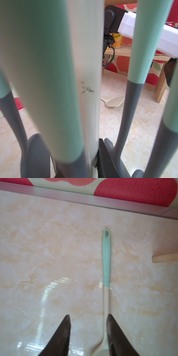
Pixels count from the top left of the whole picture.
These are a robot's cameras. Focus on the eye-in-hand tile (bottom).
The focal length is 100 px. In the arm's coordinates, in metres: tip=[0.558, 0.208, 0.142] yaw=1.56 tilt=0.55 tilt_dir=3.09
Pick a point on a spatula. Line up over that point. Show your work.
Spatula: at (106, 264)
Going straight down, the gripper lands at: (86, 294)
Gap right in the picture ~ 0.041 m
Gap up in the picture ~ 0.060 m
Picture right, in the arm's axes = (cos(yaw), sin(yaw)) = (cos(1.56), sin(1.56)) = (0.011, 1.000)
Picture up, in the arm's axes = (-sin(yaw), cos(yaw)) = (-1.000, 0.011)
Move = gap right * picture right + gap up * picture up = 0.041 * (0.011, 1.000) + 0.060 * (-1.000, 0.011) = (-0.060, 0.042) m
Goal = tip + move = (0.558, 0.208) + (-0.060, 0.042) = (0.498, 0.250) m
Length of the move = sqrt((-0.060)**2 + 0.042**2) = 0.073 m
Lined up already (within 0.02 m)? 0.073 >= 0.02, so no
